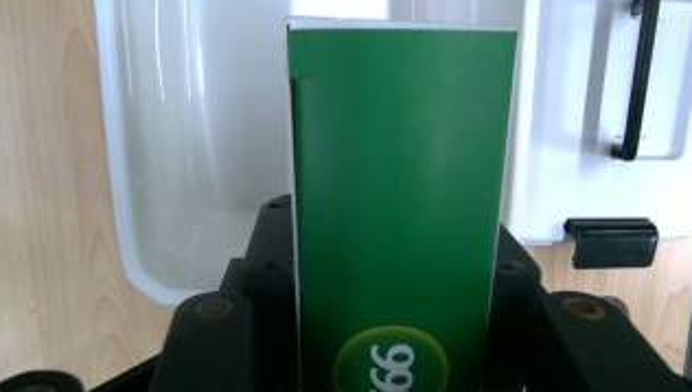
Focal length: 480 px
Q: Which has the lower depth value, the white lid seen at (636, 77) or the green carton seen at (401, 241)?
A: green carton
Q: How far from the camera would you say the spot at pixel (544, 312) is? (Unit: m) Just the number.
A: 0.074
Q: How far would I have to move to get from the white lid seen at (636, 77) to the green carton seen at (401, 241) in a straight line? (Unit: m) Just the number.
A: 0.306
Q: What is the depth value of the tub seen at (187, 121)? (Unit: m) Just the number.
A: 0.303
Q: hey which is further back, the spot at pixel (241, 233) or the spot at pixel (550, 384)
A: spot at pixel (241, 233)
Q: Is the spot at pixel (16, 185) in excess of 0.62m from the lens? Return a boolean.
A: false
Q: How far from the camera would you say the spot at pixel (68, 292) is? (Unit: m) Just the number.
A: 0.313
Q: Report the depth value at the spot at pixel (290, 1). (Unit: m) Just the number.
A: 0.301
